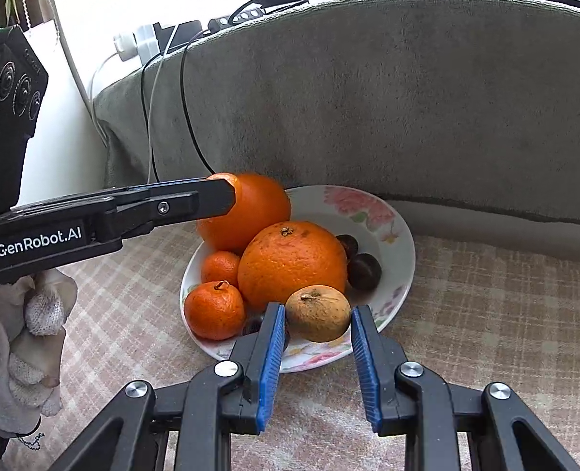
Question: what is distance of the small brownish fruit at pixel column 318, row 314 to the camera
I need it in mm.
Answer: 113

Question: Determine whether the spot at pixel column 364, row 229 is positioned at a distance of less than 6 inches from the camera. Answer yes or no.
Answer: No.

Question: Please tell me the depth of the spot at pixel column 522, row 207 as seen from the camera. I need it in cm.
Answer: 18.0

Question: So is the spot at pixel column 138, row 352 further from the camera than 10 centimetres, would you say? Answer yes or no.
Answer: Yes.

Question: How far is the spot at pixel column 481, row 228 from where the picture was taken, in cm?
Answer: 20.9

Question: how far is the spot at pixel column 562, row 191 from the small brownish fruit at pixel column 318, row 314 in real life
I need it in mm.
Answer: 204

